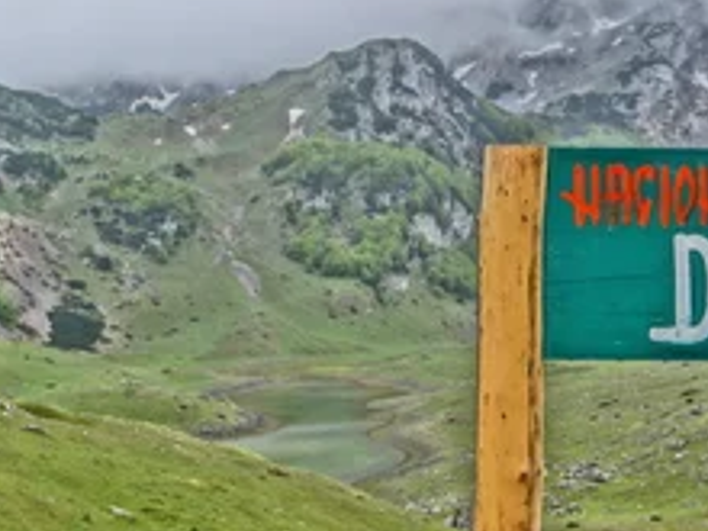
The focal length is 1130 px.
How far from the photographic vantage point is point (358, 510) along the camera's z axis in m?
61.3

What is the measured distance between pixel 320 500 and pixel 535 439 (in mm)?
54924

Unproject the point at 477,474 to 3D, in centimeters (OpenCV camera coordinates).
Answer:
(70, 119, 643)

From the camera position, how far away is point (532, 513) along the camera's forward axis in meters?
6.72

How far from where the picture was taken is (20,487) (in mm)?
44954

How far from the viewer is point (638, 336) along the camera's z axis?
6.84 m

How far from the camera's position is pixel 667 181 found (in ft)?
22.7

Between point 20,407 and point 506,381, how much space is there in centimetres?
6672

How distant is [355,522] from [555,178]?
52.5 m

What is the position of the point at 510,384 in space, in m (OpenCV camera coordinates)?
(0.90, 0.70, 6.65)

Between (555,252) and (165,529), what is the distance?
40913 mm

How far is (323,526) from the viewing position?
5357 centimetres

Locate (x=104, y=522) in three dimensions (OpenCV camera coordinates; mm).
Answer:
(-9833, 10158, 43928)

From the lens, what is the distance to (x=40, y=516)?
4219cm

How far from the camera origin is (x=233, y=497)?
54.0 m

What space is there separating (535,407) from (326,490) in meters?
58.7

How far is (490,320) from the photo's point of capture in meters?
6.75
